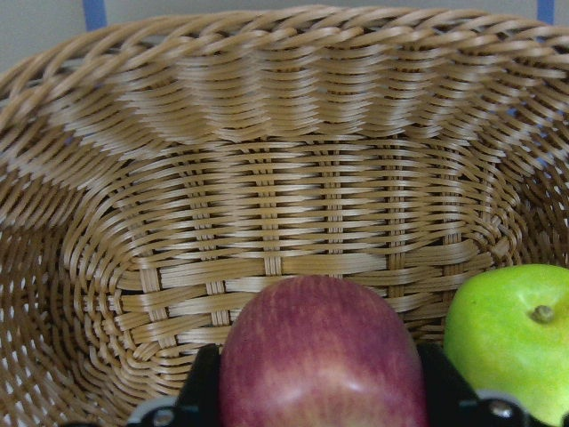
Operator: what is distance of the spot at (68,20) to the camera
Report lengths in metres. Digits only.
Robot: 0.198
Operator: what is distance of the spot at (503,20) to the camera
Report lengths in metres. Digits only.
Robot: 0.156
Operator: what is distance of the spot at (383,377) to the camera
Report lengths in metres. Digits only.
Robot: 0.128
